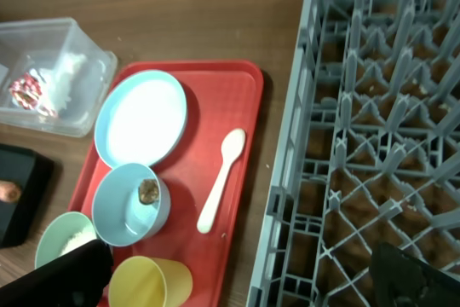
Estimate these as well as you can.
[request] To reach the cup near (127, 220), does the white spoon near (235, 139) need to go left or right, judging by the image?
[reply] left
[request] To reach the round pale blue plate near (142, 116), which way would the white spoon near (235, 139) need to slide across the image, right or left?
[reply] left
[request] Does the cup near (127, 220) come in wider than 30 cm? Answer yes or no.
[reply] no
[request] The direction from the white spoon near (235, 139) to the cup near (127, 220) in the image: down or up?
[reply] down
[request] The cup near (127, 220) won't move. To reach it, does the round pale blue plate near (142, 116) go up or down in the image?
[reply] down
